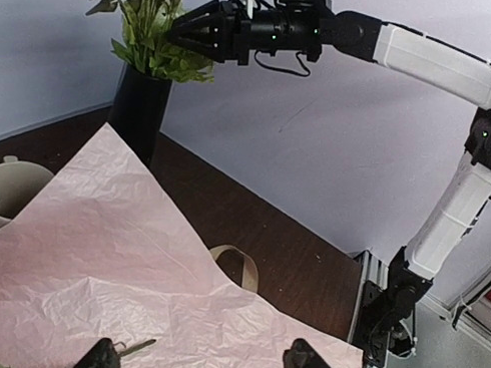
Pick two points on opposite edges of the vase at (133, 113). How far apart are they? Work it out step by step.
Real span: about 8.3 cm
Endpoints: (111, 107), (161, 122)
Apparent span = sqrt((161 - 111)^2 + (122 - 107)^2) = 52 px
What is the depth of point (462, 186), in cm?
34.9
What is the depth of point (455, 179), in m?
0.367
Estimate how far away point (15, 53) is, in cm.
51.9
